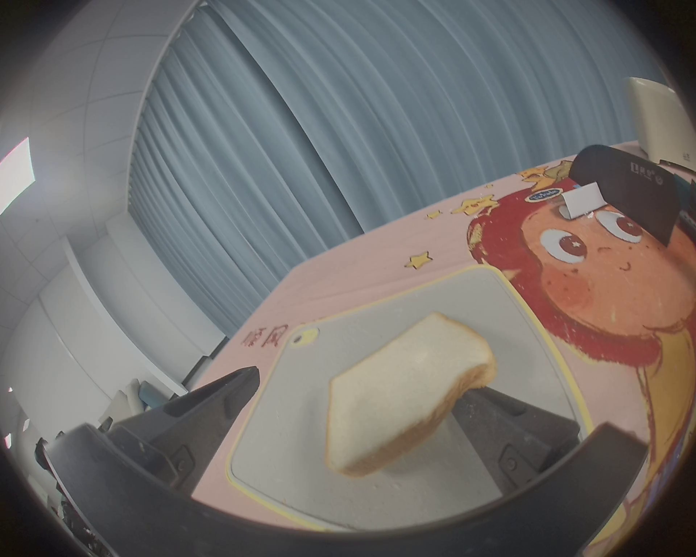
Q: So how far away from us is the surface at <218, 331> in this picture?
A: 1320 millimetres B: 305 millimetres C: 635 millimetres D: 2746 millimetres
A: D
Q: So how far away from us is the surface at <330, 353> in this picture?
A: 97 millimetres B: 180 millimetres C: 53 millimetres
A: B
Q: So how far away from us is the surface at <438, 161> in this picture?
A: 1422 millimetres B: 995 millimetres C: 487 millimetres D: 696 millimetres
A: D
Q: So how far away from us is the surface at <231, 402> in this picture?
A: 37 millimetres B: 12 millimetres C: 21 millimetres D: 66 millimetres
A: D
